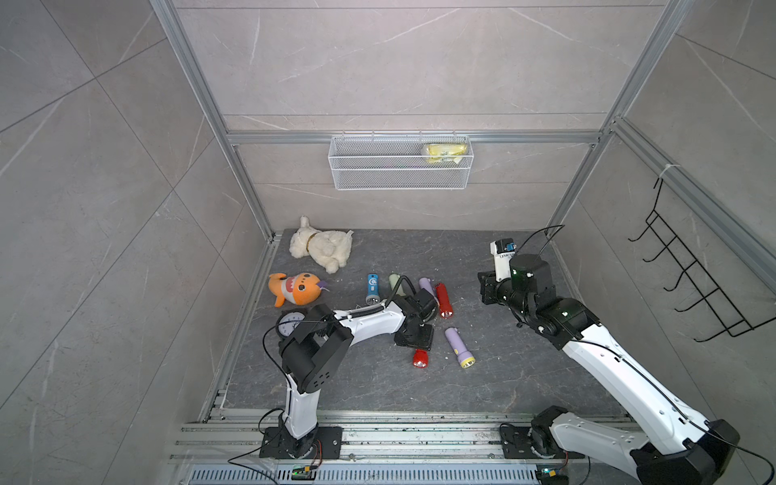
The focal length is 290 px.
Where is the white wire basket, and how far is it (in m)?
(421, 162), 0.918 m
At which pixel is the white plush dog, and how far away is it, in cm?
(332, 249), 104.4 cm
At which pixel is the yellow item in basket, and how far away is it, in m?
(441, 152), 0.861 m
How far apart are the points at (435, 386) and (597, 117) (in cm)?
94.9
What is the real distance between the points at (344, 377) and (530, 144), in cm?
95.3
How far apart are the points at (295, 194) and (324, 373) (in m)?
0.805
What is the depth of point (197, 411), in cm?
83.4
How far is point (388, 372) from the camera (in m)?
0.869
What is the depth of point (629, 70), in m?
0.811
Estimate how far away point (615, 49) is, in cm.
77.1
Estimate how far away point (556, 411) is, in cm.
67.2
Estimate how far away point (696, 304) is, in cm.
67.2
